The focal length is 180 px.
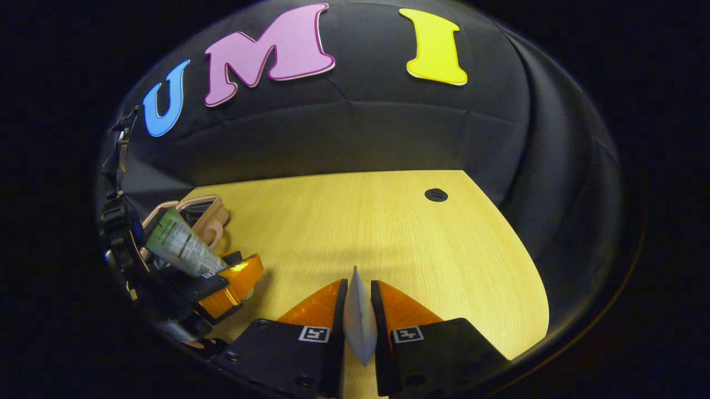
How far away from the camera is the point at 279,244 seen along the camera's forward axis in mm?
303

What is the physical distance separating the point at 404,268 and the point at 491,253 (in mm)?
157

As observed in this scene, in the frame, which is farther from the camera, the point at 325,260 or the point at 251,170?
the point at 251,170

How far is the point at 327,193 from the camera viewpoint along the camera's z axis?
43.1 cm

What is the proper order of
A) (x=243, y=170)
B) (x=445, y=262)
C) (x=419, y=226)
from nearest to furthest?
(x=445, y=262) < (x=419, y=226) < (x=243, y=170)

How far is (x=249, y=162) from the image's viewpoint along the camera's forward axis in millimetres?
466

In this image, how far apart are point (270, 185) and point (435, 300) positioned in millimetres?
526

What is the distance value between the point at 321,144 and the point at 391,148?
0.180 meters

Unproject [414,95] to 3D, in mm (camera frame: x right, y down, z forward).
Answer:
(135, -285, 322)

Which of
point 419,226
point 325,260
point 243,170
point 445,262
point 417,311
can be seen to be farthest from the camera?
point 243,170

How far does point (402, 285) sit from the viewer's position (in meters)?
0.215

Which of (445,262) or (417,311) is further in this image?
(445,262)

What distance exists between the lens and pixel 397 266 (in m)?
0.243

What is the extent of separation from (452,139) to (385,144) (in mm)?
186

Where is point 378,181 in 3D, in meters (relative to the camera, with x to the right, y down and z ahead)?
(0.058, -0.067, 0.452)

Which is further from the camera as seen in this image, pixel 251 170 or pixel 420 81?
pixel 251 170

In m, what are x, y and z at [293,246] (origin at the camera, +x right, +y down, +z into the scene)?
(-0.110, 0.085, 0.297)

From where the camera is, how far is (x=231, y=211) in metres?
0.411

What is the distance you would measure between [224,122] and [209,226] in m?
0.311

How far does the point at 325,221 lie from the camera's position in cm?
34.7

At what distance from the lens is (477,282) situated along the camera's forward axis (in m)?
0.190

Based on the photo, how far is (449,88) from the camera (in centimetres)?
29.7

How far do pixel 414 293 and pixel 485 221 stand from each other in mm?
221
